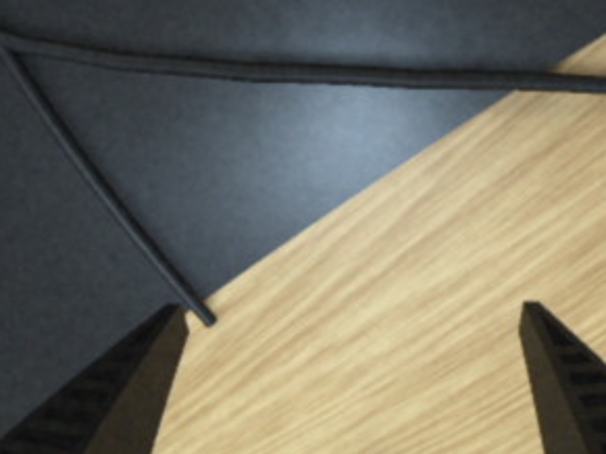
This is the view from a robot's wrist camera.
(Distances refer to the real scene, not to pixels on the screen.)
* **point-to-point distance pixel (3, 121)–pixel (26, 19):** 3.9 cm
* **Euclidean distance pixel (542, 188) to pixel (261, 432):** 17.0 cm
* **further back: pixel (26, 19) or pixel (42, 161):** Pixel (42, 161)
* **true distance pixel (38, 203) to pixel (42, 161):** 1.8 cm
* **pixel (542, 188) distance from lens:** 16.3 cm
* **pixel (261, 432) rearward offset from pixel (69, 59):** 9.5 cm
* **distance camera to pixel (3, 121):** 17.0 cm
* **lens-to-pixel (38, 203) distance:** 18.6 cm
